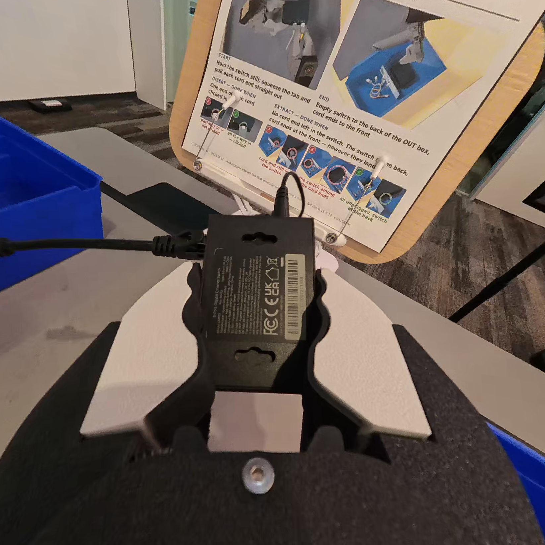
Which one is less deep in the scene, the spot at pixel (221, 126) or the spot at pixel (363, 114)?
The spot at pixel (363, 114), I think.
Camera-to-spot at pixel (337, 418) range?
That's 7 centimetres.
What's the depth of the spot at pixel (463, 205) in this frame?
The spot at pixel (463, 205) sits about 311 centimetres away.
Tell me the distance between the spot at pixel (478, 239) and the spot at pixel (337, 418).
Roughly 313 centimetres in a straight line.
